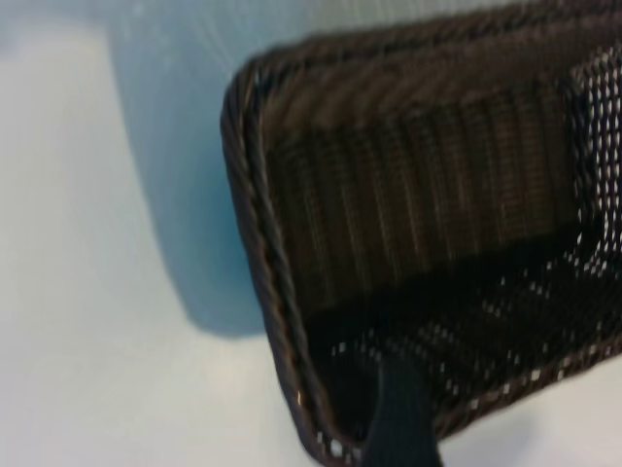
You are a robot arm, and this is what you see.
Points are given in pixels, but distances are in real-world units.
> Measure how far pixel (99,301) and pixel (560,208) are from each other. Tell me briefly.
~33.4cm
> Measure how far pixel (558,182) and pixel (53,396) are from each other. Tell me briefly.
~37.2cm
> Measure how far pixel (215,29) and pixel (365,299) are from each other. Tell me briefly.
~19.2cm
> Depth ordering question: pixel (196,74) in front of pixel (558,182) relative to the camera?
yep
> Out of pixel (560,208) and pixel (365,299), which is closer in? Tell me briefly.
Pretty sure it's pixel (365,299).
